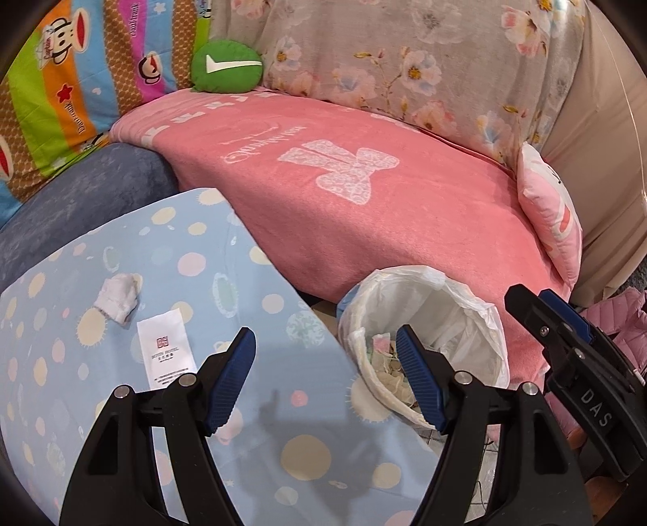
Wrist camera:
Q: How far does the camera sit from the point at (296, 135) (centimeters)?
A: 59.7
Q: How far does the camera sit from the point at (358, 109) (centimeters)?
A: 89.2
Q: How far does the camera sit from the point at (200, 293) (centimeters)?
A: 31.0
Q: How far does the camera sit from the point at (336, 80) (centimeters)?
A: 82.8
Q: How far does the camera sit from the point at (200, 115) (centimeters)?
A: 64.3
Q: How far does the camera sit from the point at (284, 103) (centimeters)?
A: 81.3
